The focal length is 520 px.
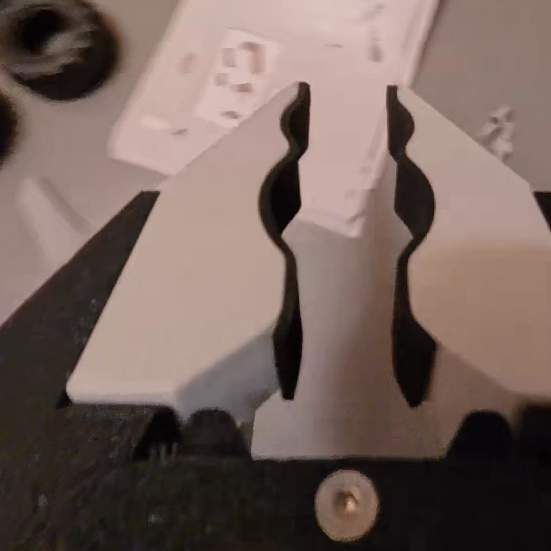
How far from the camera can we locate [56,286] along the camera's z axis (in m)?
0.085

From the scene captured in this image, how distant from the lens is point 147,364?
0.075m

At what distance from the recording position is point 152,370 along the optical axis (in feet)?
0.242

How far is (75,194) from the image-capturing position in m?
0.267

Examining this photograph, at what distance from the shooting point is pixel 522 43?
0.243 meters

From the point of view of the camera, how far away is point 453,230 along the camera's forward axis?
8.5 cm
